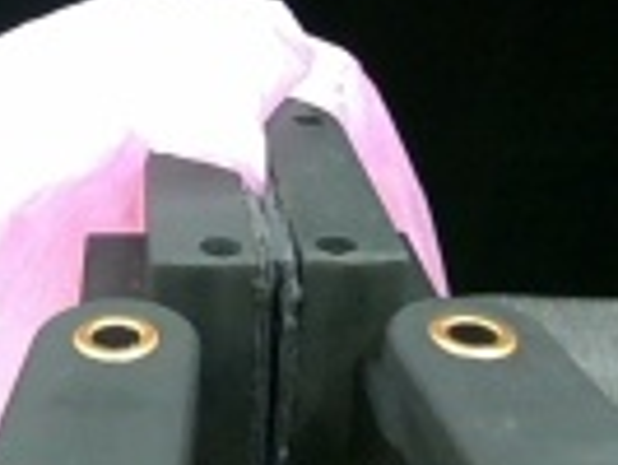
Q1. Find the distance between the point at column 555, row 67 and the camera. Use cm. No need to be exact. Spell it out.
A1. One hundred twenty-eight centimetres

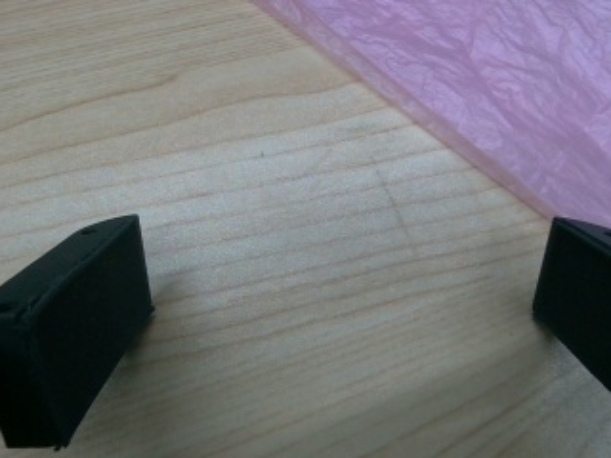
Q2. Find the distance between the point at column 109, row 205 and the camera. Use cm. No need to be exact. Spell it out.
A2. Eleven centimetres

